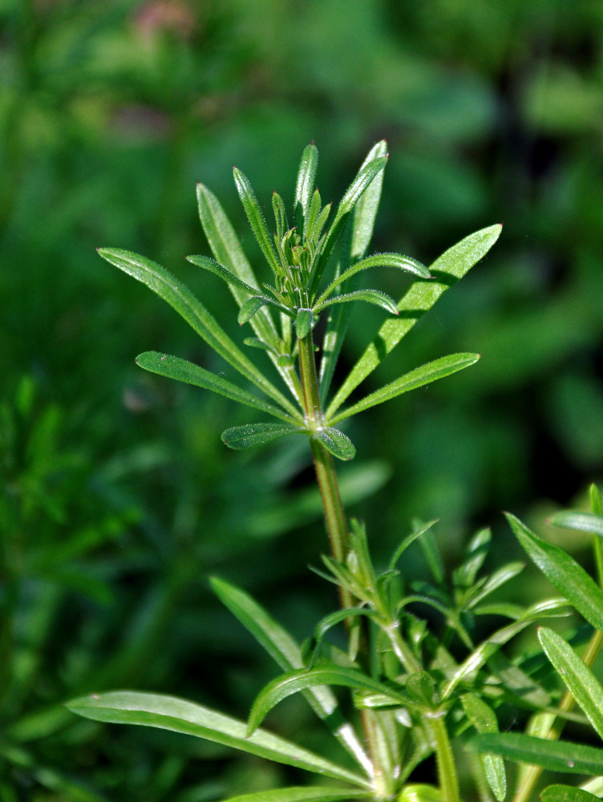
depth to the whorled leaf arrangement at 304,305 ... 0.18 m
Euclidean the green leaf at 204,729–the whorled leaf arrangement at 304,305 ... 0.07 m
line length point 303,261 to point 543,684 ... 0.08 m
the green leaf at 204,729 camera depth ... 0.19 m
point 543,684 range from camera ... 0.20 m
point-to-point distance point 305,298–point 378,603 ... 0.05 m
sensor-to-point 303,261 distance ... 0.18 m
